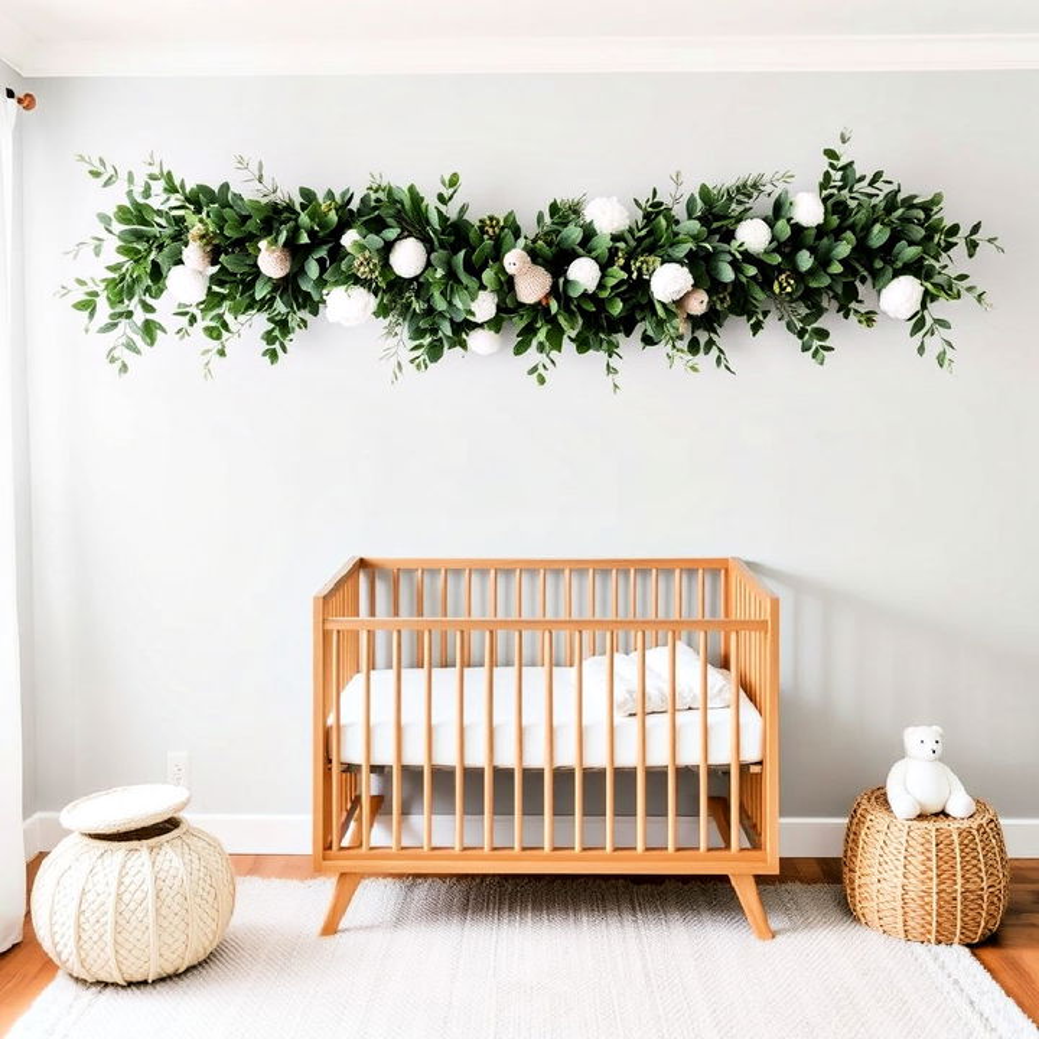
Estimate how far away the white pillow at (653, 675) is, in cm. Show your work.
Edge pixels: (597, 682), (728, 672)
Actual span: about 32.1 cm
Span in pixels = sqrt((728 - 597)^2 + (682 - 672)^2) = 131 px
Focal length: about 1060 px
Depth = focal length * actual span / span in pixels = 1060 * 32.1 / 131 = 259.7 cm
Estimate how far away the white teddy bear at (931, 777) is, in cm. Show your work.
Edge pixels: (930, 725), (930, 816)
Actual span: about 21.5 cm
Span in pixels = 816 - 725 = 91 px
Depth = focal length * actual span / span in pixels = 1060 * 21.5 / 91 = 250.4 cm
